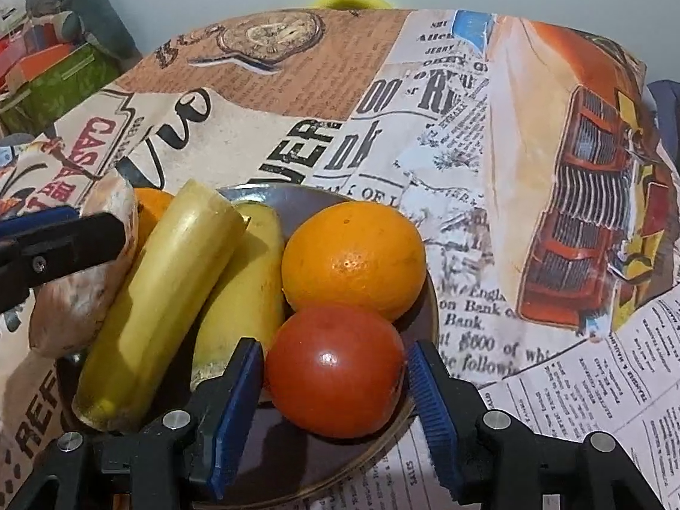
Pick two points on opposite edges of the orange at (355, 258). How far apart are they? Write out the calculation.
Real size ~ 6.2 cm
Edges: (283, 250), (426, 267)
Size in the image = sqrt((426 - 283)**2 + (267 - 250)**2) = 144 px
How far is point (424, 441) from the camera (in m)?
0.133
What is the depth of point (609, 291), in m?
0.157
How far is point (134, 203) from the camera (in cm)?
14.7
